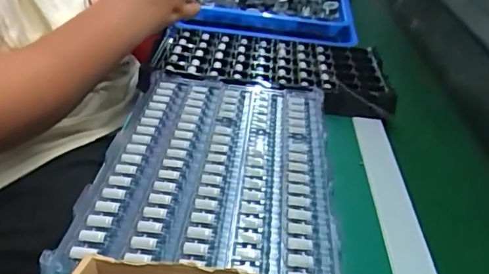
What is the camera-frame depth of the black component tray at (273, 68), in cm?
77.4
